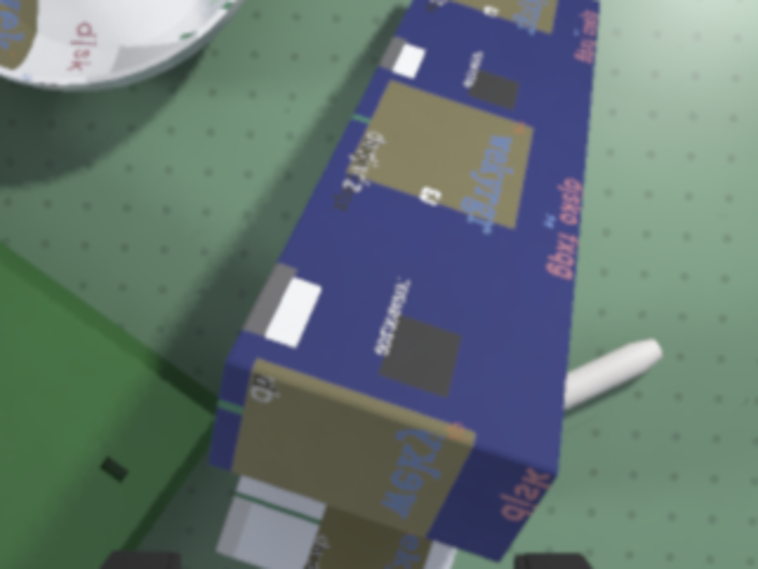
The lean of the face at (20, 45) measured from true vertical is 48 deg.
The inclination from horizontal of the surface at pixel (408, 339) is 45 deg.
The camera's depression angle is 85 deg.
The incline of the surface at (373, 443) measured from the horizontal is 45 deg.
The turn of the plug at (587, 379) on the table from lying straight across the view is 26 deg.
